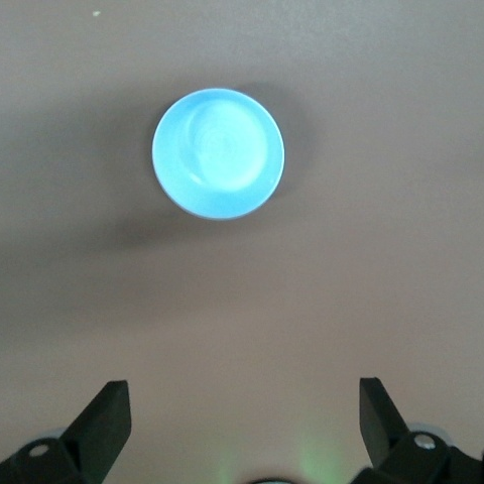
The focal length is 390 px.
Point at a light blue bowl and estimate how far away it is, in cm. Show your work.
Position in the image: (218, 145)
Edges: (152, 154), (283, 154)
Span in the image = 283 - 152 = 131 px
Physical span: about 12.2 cm
Depth = focal length * physical span / span in the image = 390 * 12.2 / 131 = 36.3 cm
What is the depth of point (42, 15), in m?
0.33
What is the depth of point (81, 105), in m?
0.37
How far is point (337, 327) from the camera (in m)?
0.50
